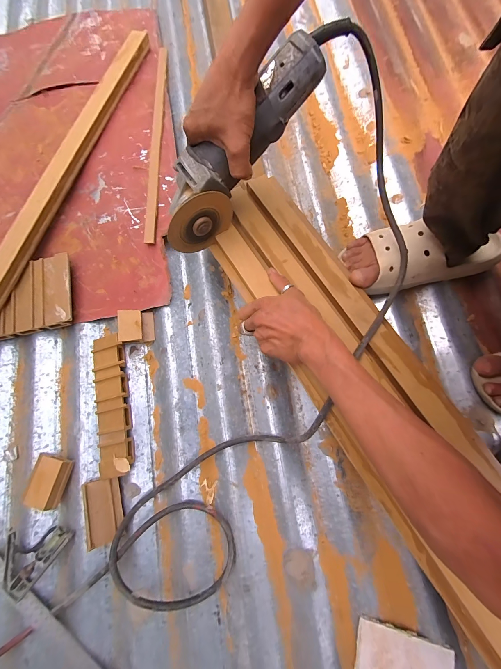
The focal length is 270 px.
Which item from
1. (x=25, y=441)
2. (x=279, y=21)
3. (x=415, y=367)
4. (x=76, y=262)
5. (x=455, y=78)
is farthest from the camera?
(x=455, y=78)

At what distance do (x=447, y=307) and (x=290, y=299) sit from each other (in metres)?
0.288

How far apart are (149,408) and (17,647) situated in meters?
0.333

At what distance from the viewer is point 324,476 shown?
40.3cm

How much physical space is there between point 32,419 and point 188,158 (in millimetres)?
460

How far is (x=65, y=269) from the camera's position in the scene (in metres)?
0.467

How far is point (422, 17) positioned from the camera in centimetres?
60.2

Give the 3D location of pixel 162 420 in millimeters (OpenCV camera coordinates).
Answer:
(-142, 138, 428)

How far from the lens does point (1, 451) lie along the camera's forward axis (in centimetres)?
42.3

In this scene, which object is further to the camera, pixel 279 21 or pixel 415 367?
pixel 415 367

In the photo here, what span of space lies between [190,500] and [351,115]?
775mm

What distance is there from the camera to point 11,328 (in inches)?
17.41

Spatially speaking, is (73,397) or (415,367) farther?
(73,397)

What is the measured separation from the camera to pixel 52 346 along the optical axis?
1.534 feet

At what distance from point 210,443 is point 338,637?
11.53 inches

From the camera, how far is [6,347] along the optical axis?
47.1 cm

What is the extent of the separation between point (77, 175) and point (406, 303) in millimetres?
660

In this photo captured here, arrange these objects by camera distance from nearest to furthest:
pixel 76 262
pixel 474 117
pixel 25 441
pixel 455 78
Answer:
pixel 474 117
pixel 25 441
pixel 76 262
pixel 455 78

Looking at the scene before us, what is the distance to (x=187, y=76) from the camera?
2.045 ft

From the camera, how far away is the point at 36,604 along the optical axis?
1.176 feet

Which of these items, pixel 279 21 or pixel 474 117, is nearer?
pixel 474 117

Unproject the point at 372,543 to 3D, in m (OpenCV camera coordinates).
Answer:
(0.173, 0.296, 0.383)

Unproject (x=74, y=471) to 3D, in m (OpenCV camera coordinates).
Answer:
(-0.268, 0.209, 0.405)
